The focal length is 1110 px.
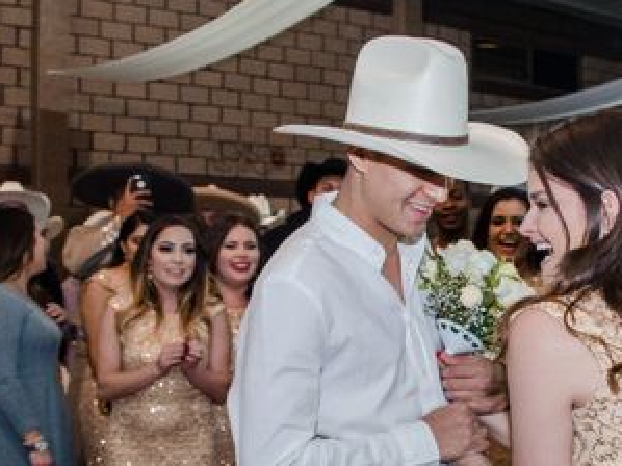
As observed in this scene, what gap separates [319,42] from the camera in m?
10.8

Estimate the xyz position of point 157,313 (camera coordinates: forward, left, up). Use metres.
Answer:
(3.91, 0.53, -0.28)

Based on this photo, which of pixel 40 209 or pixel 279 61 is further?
pixel 279 61

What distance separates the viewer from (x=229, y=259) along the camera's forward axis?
13.9 feet

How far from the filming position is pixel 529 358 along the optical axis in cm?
154

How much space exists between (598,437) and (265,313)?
56cm

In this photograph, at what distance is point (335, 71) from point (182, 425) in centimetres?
752

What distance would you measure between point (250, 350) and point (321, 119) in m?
9.19

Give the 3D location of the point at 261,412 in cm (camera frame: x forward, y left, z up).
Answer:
(171, 8, -28)

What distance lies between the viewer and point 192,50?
6620mm

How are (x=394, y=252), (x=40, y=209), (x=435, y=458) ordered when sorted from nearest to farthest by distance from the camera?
(x=435, y=458) < (x=394, y=252) < (x=40, y=209)

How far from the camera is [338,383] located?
184cm

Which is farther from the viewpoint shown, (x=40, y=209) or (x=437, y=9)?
(x=437, y=9)

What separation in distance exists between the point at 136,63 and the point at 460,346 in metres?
5.50

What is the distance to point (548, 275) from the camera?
1.67 meters

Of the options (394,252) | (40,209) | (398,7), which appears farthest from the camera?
(398,7)

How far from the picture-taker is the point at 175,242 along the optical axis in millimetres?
3895

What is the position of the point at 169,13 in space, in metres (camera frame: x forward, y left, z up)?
(10.06, 1.21, 1.90)

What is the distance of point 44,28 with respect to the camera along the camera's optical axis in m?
9.25

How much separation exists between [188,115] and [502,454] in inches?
266

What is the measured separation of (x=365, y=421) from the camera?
1839mm

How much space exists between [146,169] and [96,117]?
3.99 meters
